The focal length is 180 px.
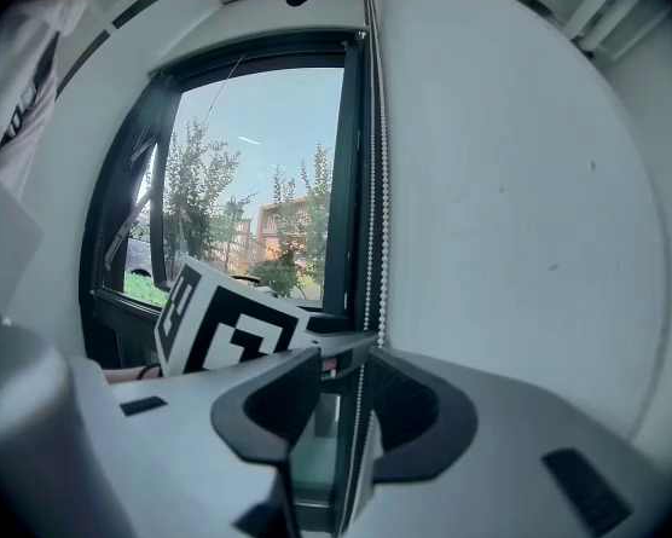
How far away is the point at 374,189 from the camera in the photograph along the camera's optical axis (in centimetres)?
23.5

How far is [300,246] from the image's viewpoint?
50.0 centimetres

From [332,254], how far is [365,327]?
4.44 inches

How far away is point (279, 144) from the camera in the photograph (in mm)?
445

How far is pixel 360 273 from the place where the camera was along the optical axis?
0.766 ft

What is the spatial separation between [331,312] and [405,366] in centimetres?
19.4

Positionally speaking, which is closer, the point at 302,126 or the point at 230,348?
the point at 230,348

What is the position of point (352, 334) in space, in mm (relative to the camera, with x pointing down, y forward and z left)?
(68, 184, -16)

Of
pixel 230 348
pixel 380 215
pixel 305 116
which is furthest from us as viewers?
pixel 305 116

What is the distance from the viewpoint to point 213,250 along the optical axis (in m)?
0.513

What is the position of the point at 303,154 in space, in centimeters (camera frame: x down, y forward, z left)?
(-31.8, 44.9, 9.2)

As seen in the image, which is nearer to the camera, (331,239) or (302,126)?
(331,239)

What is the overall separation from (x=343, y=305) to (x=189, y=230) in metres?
0.581

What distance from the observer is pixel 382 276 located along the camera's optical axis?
0.743ft

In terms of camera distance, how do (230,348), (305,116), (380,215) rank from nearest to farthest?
(230,348) → (380,215) → (305,116)

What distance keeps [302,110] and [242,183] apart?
0.279m

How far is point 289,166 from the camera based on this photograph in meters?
0.458

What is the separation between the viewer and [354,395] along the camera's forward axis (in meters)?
0.228

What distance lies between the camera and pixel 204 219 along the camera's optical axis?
49.8cm

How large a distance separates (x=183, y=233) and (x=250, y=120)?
428mm

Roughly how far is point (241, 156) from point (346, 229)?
0.445 m

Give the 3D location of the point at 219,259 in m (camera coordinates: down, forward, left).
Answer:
(-0.026, 0.516, 0.363)

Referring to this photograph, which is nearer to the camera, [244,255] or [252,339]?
[252,339]
